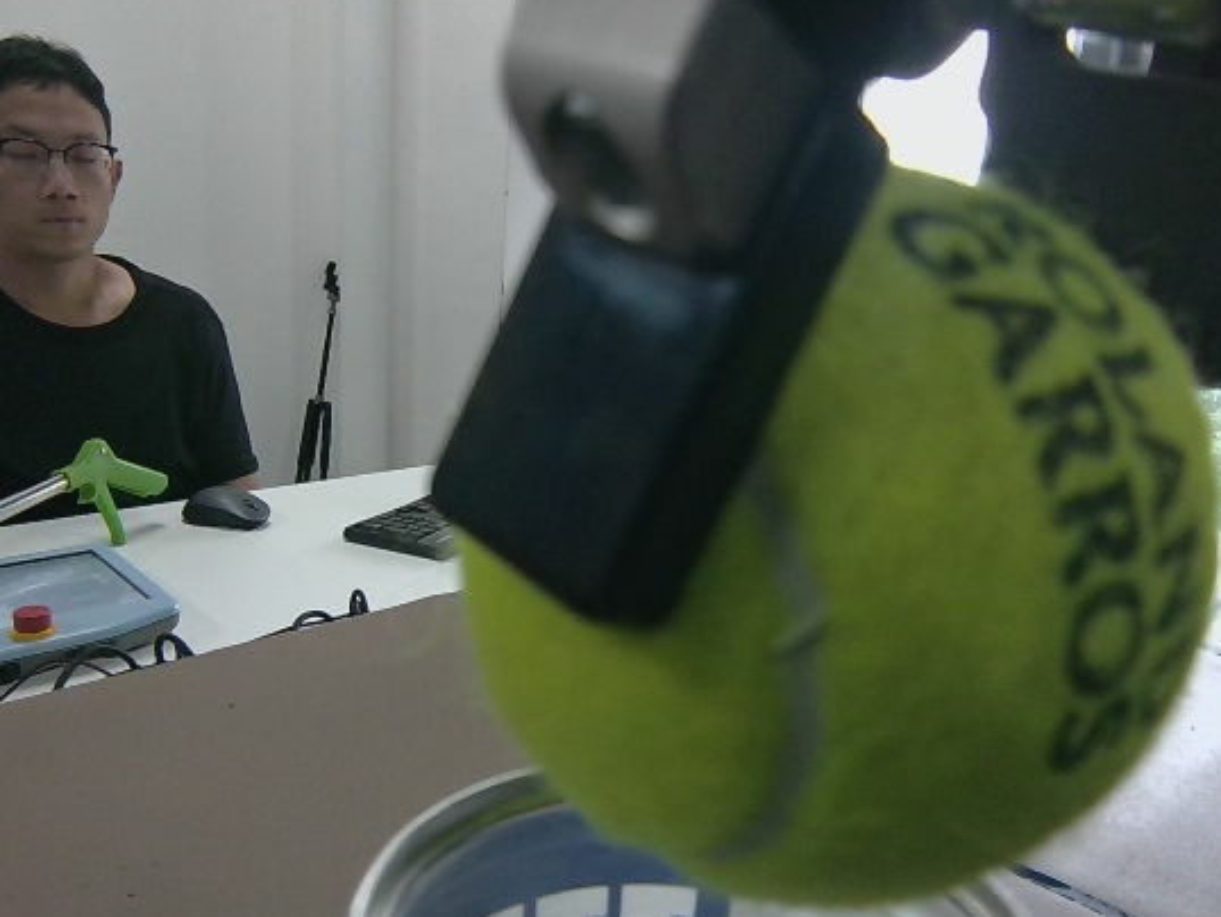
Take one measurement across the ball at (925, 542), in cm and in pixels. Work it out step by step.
Physical size ≈ 7.1 cm
Edge pixels: (597, 826), (1169, 333)
Size in the image = √((1169 - 597)² + (826 - 333)²) = 755 px
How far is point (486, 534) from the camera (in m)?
0.092
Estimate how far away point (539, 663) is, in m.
0.101
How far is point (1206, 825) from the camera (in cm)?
55.4
